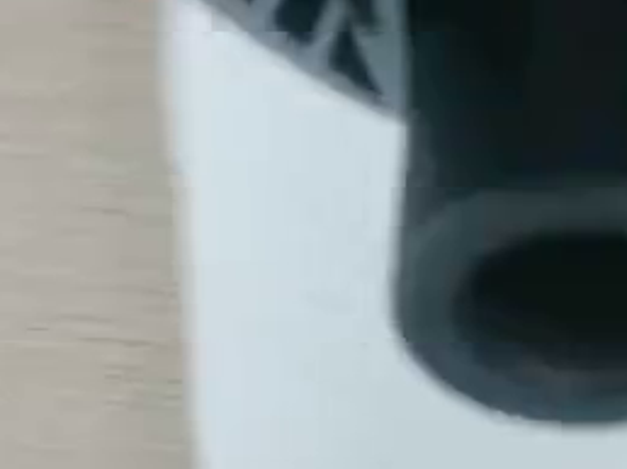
The black sleeve at pixel x=586, y=202 has a depth from the camera of 10 cm.
Taking depth into account, the black sleeve at pixel x=586, y=202 and the spot at pixel x=538, y=280 are 2 cm apart.
From the viewpoint of this photo, the spot at pixel x=594, y=147 is 10 cm away.
The Euclidean distance from the spot at pixel x=586, y=363 to the spot at pixel x=594, y=147 measures 3 cm.
From the lens, the spot at pixel x=538, y=280 is about 11 cm away.
Looking through the camera, the spot at pixel x=613, y=166 is about 10 cm away.
